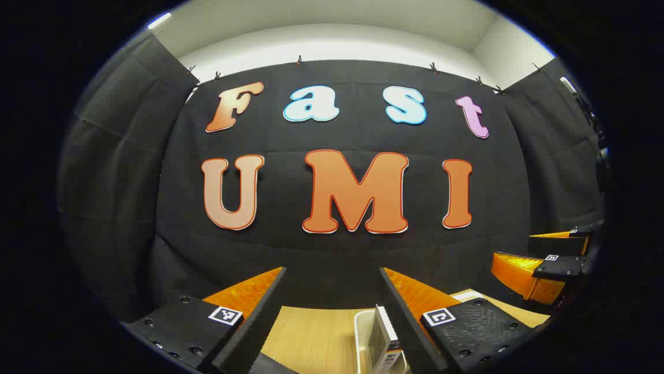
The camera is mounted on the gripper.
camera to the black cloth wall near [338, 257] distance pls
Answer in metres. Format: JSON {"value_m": 0.638}
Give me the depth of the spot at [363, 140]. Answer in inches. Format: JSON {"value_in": 26.1}
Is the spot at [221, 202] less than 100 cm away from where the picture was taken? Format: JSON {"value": true}
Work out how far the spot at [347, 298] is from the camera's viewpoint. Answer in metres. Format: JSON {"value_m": 0.632}
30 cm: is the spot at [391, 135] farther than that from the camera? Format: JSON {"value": true}
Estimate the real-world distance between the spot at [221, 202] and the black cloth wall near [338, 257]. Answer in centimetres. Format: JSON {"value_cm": 51.2}
